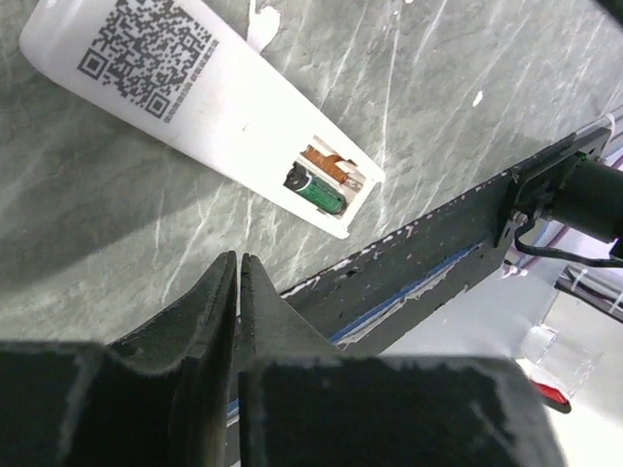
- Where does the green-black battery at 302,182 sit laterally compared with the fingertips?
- Right: 2.2 centimetres
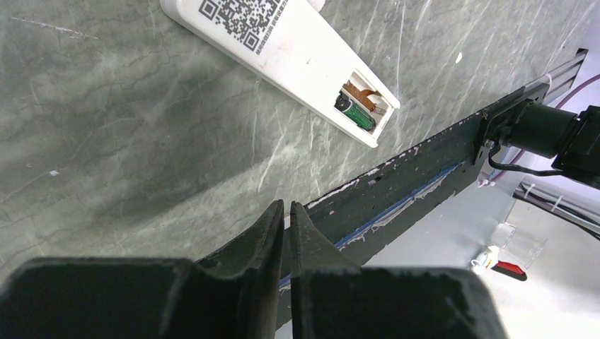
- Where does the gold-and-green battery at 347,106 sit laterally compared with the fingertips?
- Right: 3.2 centimetres
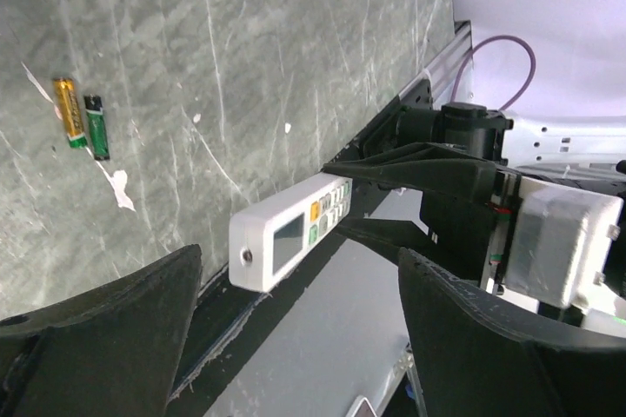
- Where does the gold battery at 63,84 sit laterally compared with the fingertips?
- Left: 14.8 centimetres
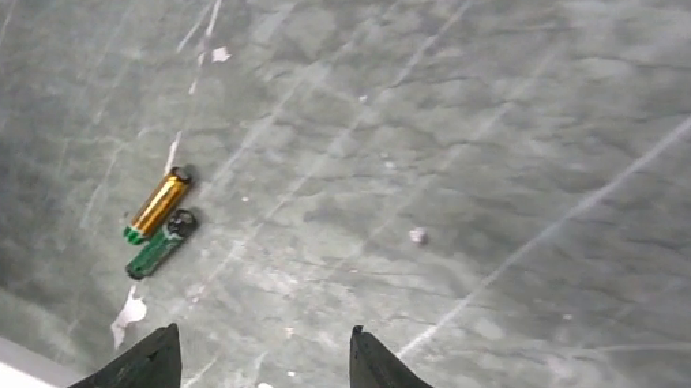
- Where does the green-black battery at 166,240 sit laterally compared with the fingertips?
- Left: 4.7 centimetres
